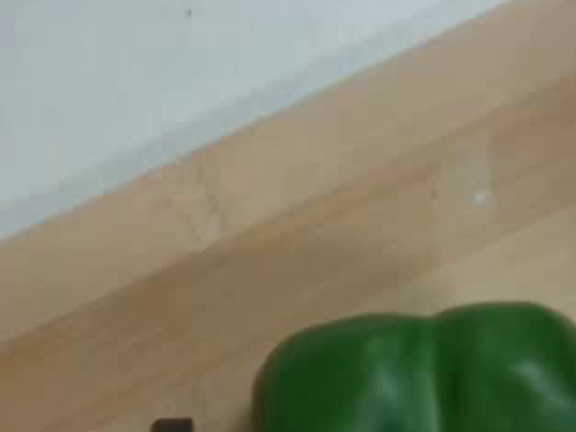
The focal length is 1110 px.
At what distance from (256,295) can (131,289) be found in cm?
2.6

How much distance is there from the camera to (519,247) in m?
0.236

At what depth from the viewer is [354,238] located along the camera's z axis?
235 mm

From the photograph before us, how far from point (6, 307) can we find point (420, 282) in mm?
87

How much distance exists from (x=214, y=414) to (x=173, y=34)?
0.087 metres

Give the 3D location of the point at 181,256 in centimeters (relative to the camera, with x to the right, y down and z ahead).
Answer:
(-2.3, 0.9, 23.4)

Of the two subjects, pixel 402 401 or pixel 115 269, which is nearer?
pixel 402 401

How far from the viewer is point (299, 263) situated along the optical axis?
0.767 feet

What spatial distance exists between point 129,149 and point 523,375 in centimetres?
11.0

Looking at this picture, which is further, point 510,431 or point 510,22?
point 510,22

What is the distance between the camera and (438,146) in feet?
0.791

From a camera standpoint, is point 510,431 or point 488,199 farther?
point 488,199

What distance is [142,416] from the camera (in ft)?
0.738

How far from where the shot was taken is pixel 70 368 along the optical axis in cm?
22.8

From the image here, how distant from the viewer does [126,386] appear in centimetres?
22.7

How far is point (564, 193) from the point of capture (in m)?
0.239

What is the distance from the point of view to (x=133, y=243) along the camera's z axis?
23.5 centimetres

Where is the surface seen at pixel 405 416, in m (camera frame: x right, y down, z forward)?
(0.018, 0.031, 0.169)

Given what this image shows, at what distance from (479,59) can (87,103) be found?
0.285 ft

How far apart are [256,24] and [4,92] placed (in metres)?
0.059

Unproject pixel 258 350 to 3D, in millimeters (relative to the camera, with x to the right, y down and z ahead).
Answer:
(-6, 28, 229)
